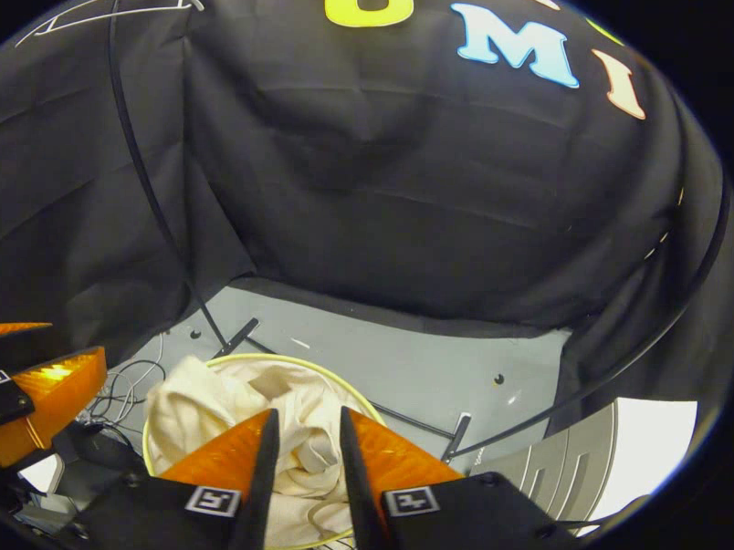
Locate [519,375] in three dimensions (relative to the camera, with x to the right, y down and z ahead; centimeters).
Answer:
(52.1, 35.5, 81.9)

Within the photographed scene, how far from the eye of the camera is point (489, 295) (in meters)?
0.916

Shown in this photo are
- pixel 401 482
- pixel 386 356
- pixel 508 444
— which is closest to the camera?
pixel 401 482

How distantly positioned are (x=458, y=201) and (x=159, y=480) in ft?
2.566

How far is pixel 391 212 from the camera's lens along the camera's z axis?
2.516 ft

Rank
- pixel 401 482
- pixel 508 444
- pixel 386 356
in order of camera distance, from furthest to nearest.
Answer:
pixel 386 356, pixel 508 444, pixel 401 482

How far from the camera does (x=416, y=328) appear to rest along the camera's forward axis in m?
0.951

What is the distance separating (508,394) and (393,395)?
37.3cm

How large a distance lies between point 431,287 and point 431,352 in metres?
0.233

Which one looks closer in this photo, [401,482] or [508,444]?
[401,482]

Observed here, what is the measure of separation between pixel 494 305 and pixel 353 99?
820mm

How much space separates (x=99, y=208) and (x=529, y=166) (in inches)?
43.72

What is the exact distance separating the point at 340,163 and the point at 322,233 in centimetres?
25.2

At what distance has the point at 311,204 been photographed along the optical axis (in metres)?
0.786

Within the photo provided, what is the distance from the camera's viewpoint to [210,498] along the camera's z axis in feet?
0.162

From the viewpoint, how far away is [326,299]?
1.026m

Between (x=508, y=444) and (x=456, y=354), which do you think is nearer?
(x=508, y=444)

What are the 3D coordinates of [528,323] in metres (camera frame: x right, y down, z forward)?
(0.623, 0.192, 0.980)

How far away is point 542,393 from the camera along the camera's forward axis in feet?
2.485

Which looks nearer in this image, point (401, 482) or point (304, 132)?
point (401, 482)

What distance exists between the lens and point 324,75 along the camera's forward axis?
52.6 cm

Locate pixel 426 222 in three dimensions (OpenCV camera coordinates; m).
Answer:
(0.165, -0.162, 0.771)

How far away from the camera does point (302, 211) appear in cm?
80.4
